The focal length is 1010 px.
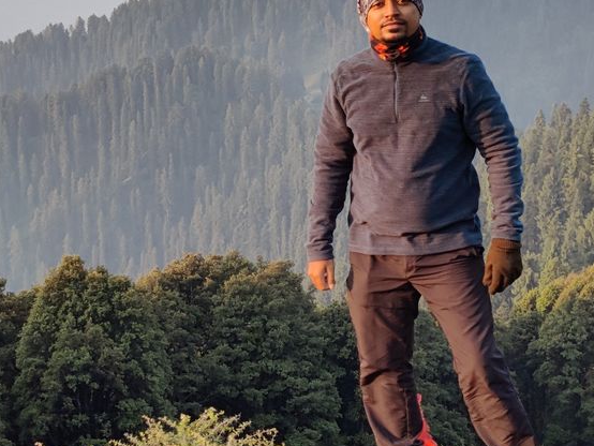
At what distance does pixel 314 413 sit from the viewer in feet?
135

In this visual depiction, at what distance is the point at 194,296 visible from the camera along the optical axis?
43.5 meters

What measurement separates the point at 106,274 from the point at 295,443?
9553 mm

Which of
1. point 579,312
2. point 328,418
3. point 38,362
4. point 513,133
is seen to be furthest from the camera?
point 579,312

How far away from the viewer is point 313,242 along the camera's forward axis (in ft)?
20.4

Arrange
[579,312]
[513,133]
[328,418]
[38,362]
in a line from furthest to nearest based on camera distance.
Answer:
[579,312], [328,418], [38,362], [513,133]

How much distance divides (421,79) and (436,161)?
1.51ft

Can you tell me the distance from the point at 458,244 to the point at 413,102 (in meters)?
0.83

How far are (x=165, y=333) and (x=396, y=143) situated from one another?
1391 inches

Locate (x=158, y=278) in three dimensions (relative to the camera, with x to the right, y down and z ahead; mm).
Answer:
(-5976, 2375, 43792)

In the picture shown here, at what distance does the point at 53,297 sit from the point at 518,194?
31.6m

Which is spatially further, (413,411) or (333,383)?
(333,383)

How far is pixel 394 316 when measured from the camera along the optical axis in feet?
19.5

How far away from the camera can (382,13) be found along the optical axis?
552 centimetres

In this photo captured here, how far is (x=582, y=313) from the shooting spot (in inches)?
2385

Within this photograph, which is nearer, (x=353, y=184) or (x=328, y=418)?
(x=353, y=184)

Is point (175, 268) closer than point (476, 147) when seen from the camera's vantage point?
No

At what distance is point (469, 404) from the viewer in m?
5.81

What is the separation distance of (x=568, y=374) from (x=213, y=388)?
85.3 ft

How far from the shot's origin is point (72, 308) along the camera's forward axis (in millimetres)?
35182

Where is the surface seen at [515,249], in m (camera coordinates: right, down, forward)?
(1.20, 0.14, 5.55)

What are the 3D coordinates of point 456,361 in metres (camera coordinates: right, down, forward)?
(0.93, 0.81, 5.89)

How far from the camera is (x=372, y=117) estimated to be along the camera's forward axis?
5.68 m
